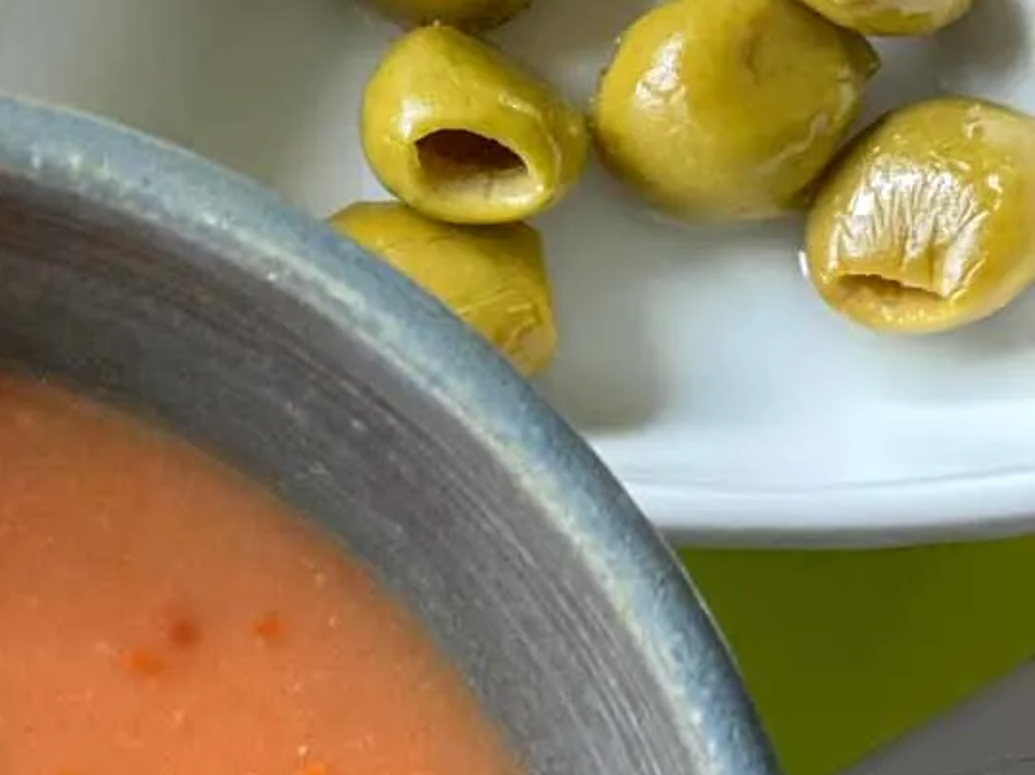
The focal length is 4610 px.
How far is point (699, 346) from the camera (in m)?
0.396
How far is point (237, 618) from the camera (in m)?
0.339
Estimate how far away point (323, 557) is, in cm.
33.8
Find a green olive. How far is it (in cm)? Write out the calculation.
Pixel: (728, 102)
Opposite edges: (598, 142), (874, 60)
Apparent size = √((874 - 598)² + (142 - 60)²) = 288 px
True size ≈ 2.4 cm
Distance from the camera = focal length × true size / apparent size = 4610 × 2.4 / 288 = 38.4 cm
